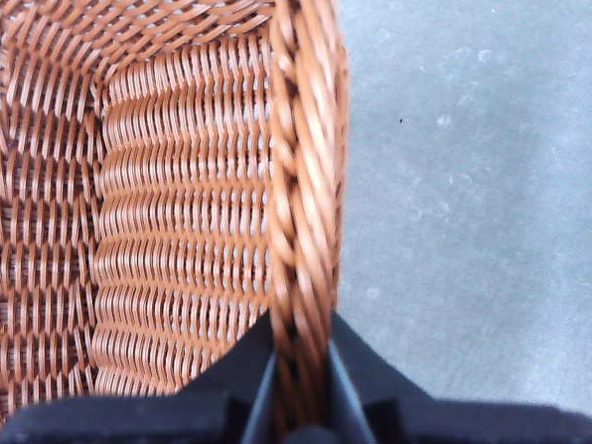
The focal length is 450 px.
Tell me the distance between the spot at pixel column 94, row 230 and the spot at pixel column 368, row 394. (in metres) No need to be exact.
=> Approximately 0.22 m
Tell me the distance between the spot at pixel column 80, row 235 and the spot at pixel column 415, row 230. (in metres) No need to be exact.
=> Approximately 0.27 m
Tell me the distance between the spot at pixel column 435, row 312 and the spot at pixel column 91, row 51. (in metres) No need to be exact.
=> Approximately 0.31 m
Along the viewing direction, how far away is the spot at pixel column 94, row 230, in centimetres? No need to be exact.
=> Approximately 26 cm
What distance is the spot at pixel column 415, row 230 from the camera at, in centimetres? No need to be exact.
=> Approximately 40 cm
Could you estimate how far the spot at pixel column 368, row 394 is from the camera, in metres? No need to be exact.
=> Approximately 0.08 m
